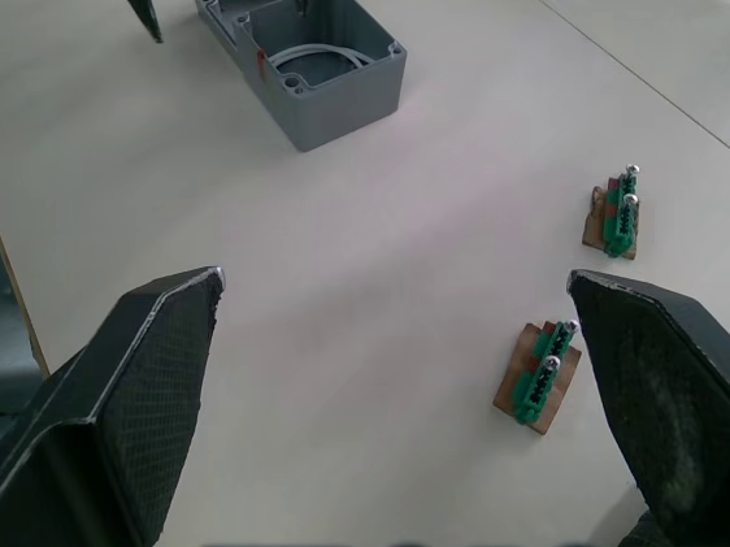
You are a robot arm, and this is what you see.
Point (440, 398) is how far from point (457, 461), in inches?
~1.0 in.

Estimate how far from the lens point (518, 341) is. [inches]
~9.2 in.

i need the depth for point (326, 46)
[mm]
~331 mm.

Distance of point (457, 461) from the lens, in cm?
~20.9 cm.

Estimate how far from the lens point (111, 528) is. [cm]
~6.6 cm.

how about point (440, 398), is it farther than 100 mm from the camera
Yes.

